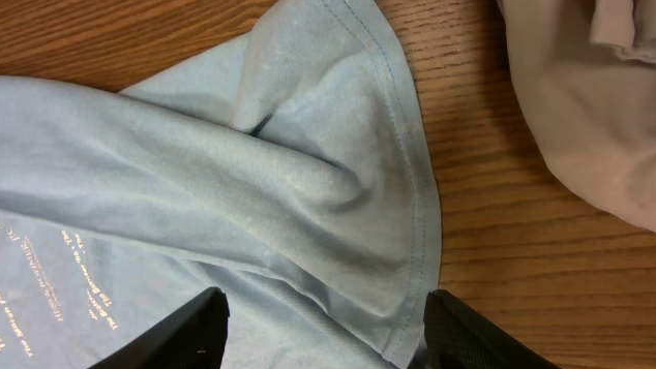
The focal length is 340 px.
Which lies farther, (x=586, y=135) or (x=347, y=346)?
(x=347, y=346)

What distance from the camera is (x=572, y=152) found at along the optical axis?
0.119 meters

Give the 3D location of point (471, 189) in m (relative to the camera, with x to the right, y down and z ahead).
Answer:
(0.072, 0.003, 0.170)

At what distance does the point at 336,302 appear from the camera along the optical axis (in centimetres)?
20.3

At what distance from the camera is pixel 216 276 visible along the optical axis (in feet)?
0.735

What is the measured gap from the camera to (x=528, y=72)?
109mm

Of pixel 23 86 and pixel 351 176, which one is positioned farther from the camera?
pixel 23 86

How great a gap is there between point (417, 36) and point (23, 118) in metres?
0.269

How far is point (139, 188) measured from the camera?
0.220m

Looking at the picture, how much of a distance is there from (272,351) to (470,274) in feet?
0.459

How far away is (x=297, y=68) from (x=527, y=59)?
9.8cm

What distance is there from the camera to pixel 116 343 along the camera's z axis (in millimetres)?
269

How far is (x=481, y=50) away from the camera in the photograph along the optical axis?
0.154m

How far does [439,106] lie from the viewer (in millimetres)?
165

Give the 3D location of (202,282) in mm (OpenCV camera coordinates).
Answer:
(-87, 68, 230)

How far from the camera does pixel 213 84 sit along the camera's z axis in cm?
19.3

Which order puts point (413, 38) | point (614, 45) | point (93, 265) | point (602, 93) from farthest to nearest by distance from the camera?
point (93, 265), point (413, 38), point (602, 93), point (614, 45)

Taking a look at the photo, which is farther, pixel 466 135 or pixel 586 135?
pixel 466 135

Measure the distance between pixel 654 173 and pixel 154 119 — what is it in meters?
0.234

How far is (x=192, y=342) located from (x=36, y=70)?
0.841ft

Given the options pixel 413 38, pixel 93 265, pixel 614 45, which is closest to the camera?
pixel 614 45

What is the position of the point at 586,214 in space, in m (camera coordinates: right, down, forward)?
(0.123, 0.014, 0.159)

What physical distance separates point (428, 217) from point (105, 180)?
0.211 metres
